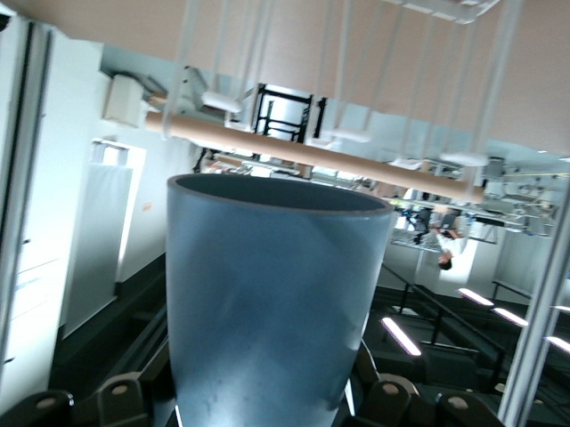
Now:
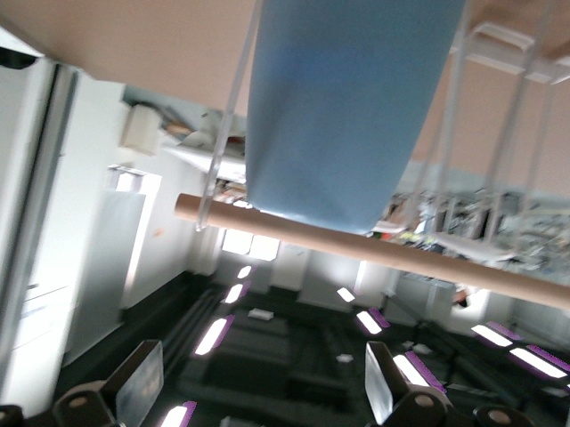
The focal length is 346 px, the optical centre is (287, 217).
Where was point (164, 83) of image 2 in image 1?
[137, 39]
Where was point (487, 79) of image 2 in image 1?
[412, 19]
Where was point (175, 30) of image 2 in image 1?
out of view
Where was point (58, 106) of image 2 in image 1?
[35, 65]
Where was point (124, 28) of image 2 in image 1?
out of view
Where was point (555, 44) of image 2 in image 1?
out of view
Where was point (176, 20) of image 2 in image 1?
out of view
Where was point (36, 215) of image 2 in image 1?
[24, 174]
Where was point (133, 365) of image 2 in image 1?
on the gripper
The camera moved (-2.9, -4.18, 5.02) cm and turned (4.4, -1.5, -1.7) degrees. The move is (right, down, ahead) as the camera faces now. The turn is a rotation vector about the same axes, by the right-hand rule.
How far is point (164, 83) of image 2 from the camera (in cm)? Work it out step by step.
In image 1: (137, 39)
Lens distortion: small
Corrected for the turn = (137, 39) rotated by (-4.4, 1.5, 1.7) degrees = (157, 69)
Disparity in y = 69 - 83 = -14 px
Pixels from centre = 69 - 217 = -148 px
Depth = (focal length * move down - pixels from centre * move ahead) / disparity = (346 * (-4.18) - (-148) * 5.02) / (-14) = (-1446.28 - (-742.96)) / (-14) = -703.32 / (-14) = 50.2 cm
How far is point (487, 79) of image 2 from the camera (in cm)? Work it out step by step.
In image 1: (412, 19)
Lens distortion: small
Corrected for the turn = (412, 19) rotated by (-4.4, 1.5, 1.7) degrees = (422, 55)
Disparity in x = 422 - 487 = -65 px
Pixels from centre = 422 - 287 = 135 px
Depth = (focal length * move right - pixels from centre * move ahead) / disparity = (346 * (-2.9) - 135 * 5.02) / (-65) = (-1003.4 - 677.7) / (-65) = -1681.1 / (-65) = 25.9 cm
